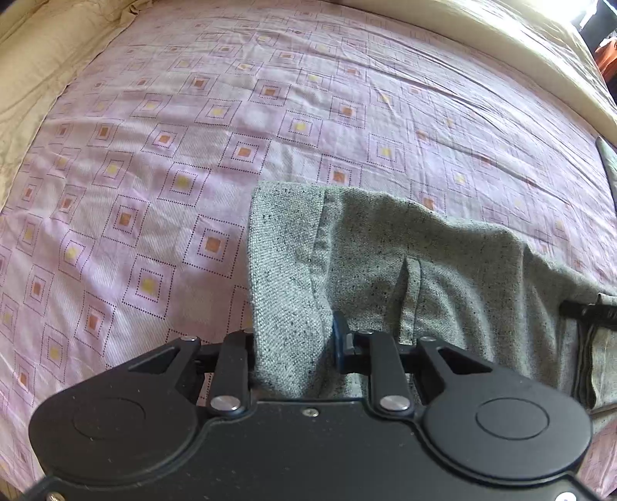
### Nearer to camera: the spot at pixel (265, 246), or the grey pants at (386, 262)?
Looking at the spot at pixel (265, 246) and the grey pants at (386, 262), the camera sits closer to the spot at pixel (265, 246).

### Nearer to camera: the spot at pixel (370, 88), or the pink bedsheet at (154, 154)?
Looking at the spot at pixel (370, 88) and the pink bedsheet at (154, 154), the camera sits closer to the pink bedsheet at (154, 154).

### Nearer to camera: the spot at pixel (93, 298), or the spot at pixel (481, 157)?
Looking at the spot at pixel (93, 298) and the spot at pixel (481, 157), the camera sits closer to the spot at pixel (93, 298).

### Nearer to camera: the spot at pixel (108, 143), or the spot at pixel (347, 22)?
Looking at the spot at pixel (108, 143) and the spot at pixel (347, 22), the camera sits closer to the spot at pixel (108, 143).

